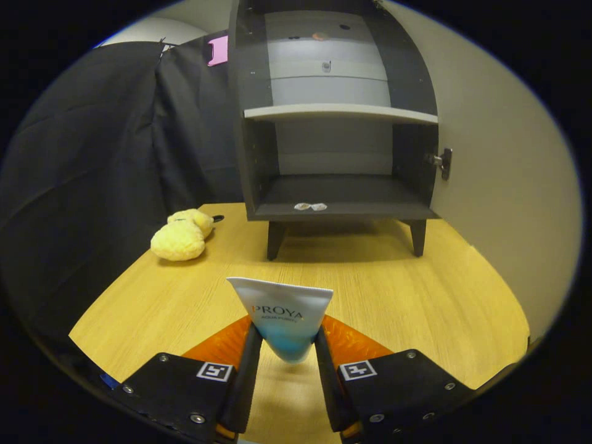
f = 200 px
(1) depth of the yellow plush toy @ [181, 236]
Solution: It's about 40.9 cm away.
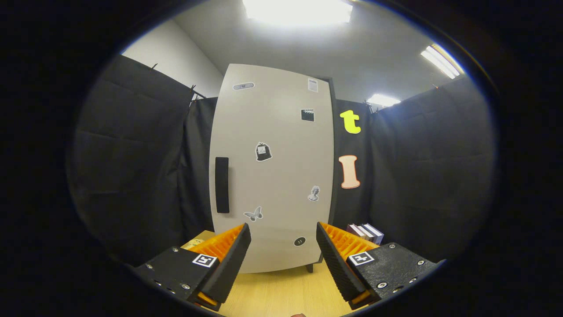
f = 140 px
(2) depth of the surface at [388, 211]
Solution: It's about 83.6 cm away.
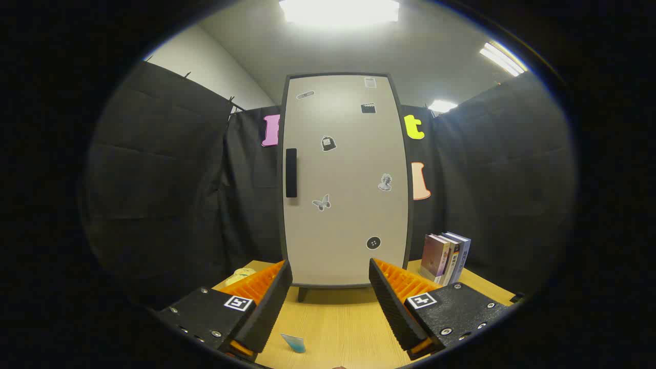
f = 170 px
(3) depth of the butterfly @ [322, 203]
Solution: It's about 42.1 cm away.
